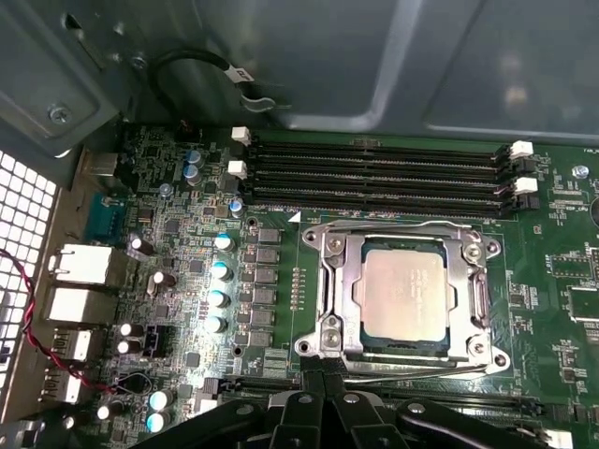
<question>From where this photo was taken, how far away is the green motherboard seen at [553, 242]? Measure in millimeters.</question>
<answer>192 mm</answer>
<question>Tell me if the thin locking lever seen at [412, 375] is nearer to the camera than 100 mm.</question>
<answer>No</answer>
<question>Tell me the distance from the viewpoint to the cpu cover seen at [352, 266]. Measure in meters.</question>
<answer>0.184 m</answer>
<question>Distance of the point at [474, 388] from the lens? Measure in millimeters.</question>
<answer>172 mm</answer>
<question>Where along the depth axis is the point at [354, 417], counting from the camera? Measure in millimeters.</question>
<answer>103 mm</answer>
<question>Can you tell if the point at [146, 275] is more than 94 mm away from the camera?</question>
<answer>Yes</answer>
